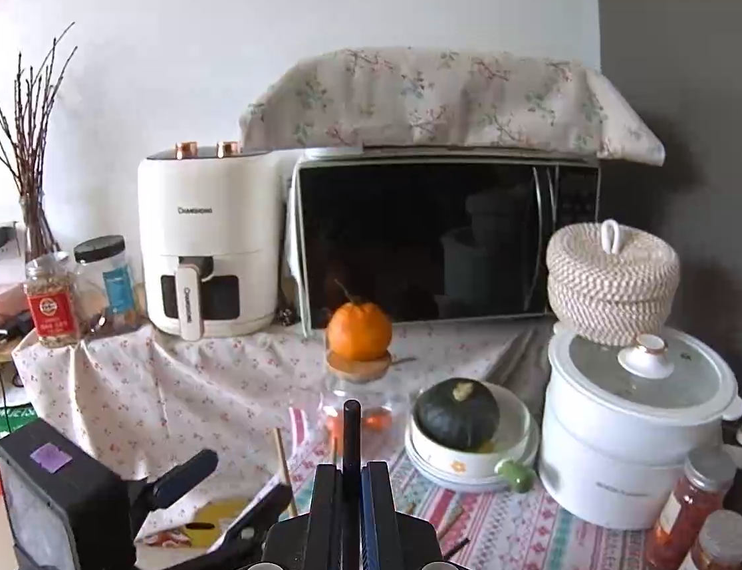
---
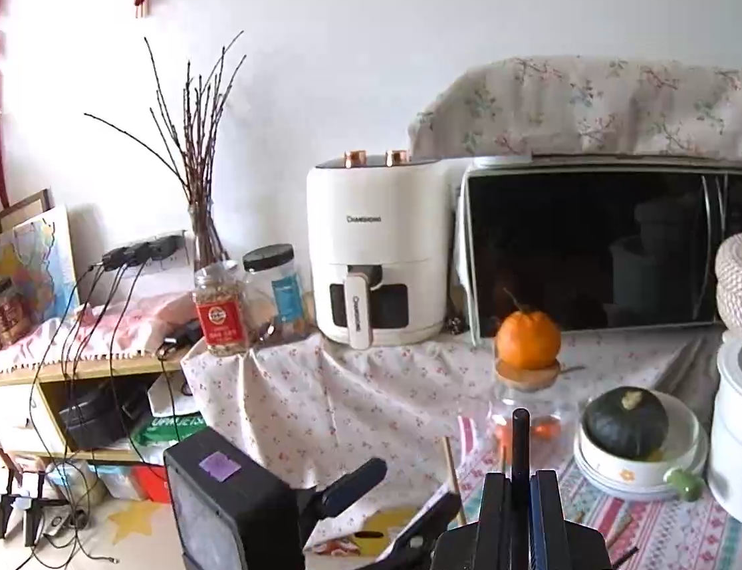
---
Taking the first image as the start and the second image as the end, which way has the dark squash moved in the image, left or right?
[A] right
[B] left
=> A
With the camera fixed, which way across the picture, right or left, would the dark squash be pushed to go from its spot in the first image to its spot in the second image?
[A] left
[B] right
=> B
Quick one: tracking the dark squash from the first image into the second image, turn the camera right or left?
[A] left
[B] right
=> B
